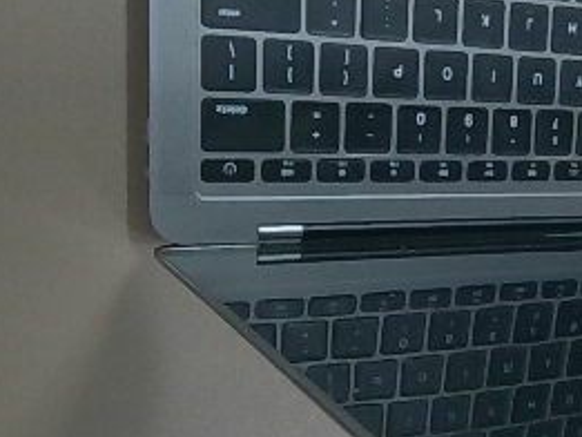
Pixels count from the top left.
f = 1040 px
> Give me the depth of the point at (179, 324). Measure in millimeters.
approx. 333 mm
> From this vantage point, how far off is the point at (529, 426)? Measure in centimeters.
approx. 19.5 cm
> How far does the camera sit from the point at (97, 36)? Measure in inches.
approx. 12.4 in
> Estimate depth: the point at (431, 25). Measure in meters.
approx. 0.345 m
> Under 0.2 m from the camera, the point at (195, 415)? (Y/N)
N
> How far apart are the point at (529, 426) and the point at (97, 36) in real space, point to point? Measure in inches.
approx. 7.1 in
